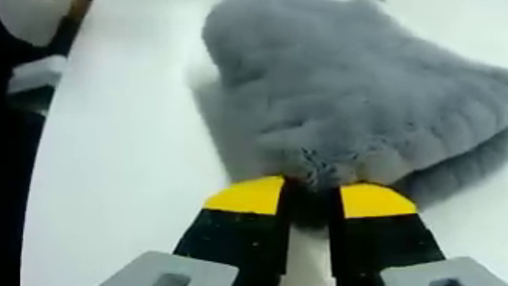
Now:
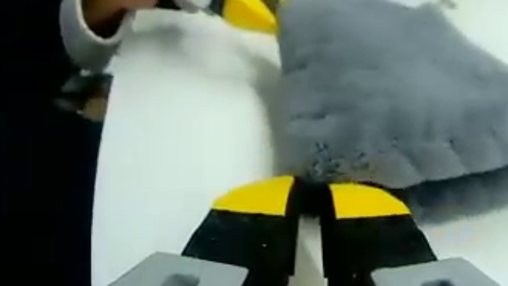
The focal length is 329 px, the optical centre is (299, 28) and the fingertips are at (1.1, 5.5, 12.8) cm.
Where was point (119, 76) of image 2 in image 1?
[64, 77]
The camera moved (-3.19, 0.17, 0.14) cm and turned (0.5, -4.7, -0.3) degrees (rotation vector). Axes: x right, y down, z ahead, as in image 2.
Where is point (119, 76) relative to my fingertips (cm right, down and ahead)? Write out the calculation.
Same point in image 1: (64, 77)
Lens distortion: too large to triangulate
Depth ≈ 25.4 cm
Right of the camera ≈ -15.8 cm
Down from the camera ≈ 4.2 cm
From the fingertips = (right, down, depth) − fingertips = (-15.8, 4.2, 25.4) − (1.1, 5.5, 12.8) = (-16.9, -1.3, 12.6) cm
Would closing now pinch that exact spot? no
